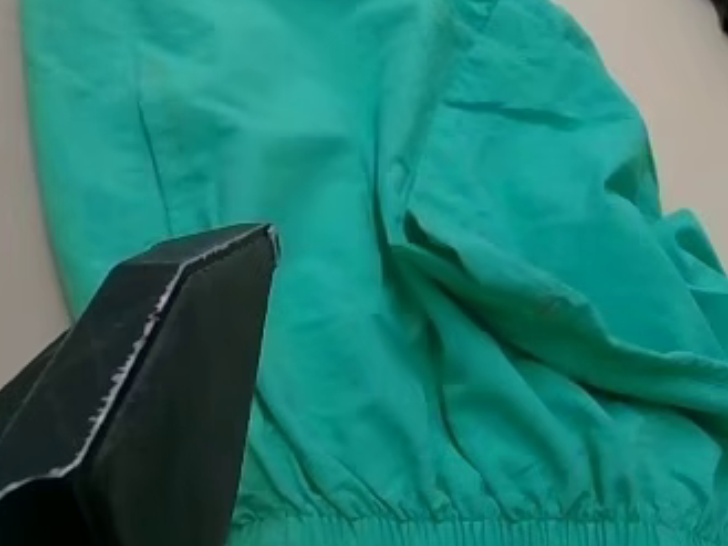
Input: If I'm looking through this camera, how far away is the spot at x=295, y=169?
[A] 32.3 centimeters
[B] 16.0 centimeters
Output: [A] 32.3 centimeters
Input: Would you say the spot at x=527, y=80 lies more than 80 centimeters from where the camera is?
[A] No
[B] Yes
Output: [A] No
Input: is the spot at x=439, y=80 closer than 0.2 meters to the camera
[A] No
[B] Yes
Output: [A] No
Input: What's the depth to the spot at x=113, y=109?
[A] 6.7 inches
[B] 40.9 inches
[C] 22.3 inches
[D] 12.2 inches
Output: [D] 12.2 inches
